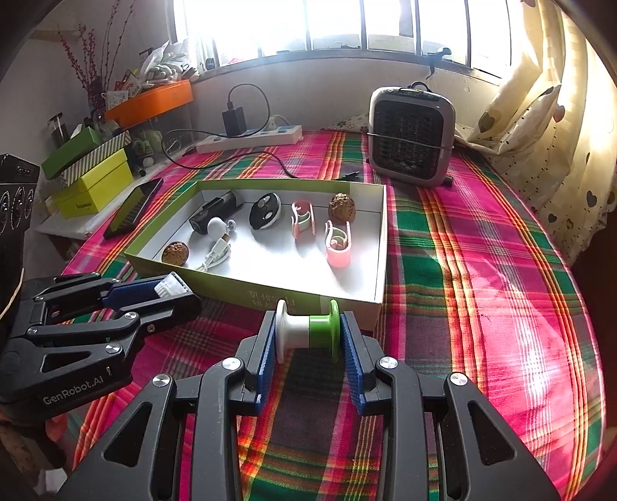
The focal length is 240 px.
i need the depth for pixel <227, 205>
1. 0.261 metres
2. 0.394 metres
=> 1
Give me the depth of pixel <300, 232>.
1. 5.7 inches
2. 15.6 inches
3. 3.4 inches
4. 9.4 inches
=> 4
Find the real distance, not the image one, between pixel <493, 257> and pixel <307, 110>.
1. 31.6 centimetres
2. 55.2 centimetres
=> 2
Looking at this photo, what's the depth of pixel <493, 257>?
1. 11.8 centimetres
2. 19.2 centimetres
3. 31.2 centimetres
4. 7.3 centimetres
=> 2
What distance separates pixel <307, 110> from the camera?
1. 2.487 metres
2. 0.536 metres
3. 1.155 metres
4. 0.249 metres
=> 2
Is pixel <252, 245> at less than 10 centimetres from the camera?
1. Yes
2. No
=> 2
